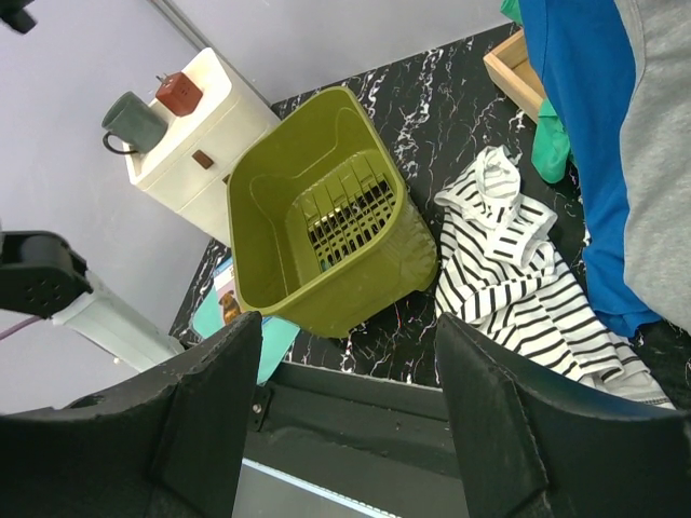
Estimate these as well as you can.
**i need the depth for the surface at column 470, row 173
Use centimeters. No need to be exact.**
62 centimetres

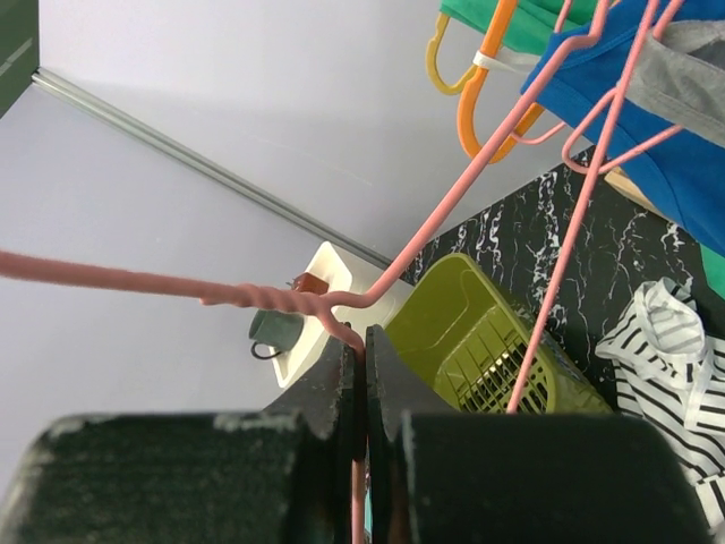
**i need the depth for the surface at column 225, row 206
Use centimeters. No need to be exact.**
107 centimetres

